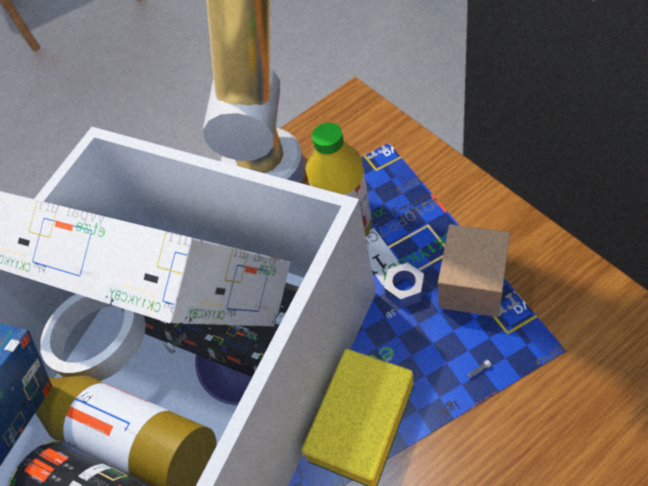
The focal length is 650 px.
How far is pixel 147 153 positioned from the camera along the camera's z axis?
641 mm

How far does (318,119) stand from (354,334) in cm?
32.3

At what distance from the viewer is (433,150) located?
80.4cm

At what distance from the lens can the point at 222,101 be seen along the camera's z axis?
27.07 inches

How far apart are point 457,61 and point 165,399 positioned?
1.42 metres

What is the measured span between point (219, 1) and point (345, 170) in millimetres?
196

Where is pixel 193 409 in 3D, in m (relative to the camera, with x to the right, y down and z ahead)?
(-0.132, 0.169, 0.662)

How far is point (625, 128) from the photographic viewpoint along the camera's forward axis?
0.87m

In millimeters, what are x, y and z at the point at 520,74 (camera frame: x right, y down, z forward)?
(296, -253, 980)

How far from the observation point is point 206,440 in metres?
0.53

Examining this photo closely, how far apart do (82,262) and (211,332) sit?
0.504 feet

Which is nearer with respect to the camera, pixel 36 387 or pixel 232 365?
pixel 36 387

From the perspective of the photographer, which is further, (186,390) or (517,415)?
(186,390)

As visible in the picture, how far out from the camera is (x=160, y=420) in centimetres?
51.9

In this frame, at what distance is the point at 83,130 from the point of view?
6.216ft

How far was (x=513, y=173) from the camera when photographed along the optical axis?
3.803 feet

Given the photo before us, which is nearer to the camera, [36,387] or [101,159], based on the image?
[36,387]

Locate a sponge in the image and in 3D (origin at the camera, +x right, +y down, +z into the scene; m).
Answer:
[359,418], at (0.032, 0.161, 0.596)
